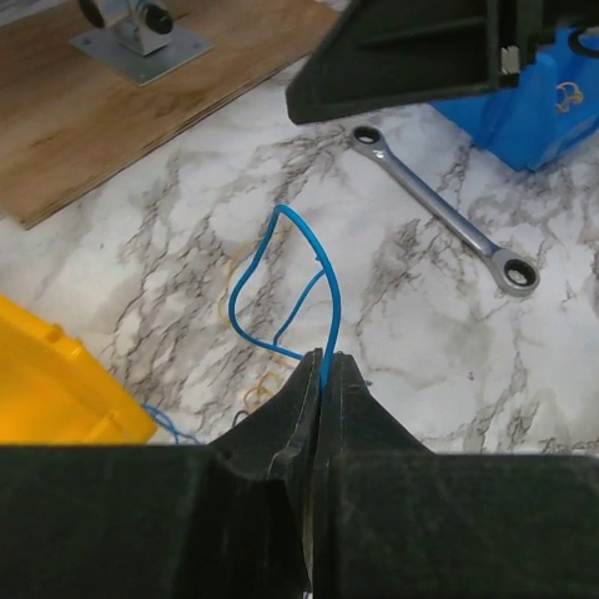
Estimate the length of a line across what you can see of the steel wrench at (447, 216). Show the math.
Actual size ≈ 22.7 cm
Edges: (352, 133), (532, 290)
Apparent size = √((532 − 352)² + (290 − 133)²) = 239 px
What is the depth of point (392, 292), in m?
0.392
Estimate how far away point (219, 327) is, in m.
0.352
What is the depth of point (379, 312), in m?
0.381
